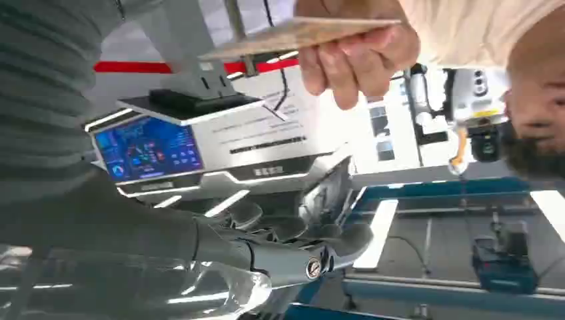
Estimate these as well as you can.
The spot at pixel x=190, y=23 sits 1.04 metres from the camera.
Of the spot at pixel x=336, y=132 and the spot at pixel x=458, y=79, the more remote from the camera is the spot at pixel x=336, y=132.
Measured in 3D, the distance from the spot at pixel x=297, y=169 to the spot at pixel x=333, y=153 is 0.66 metres.
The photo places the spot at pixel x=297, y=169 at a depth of 4.95 metres.
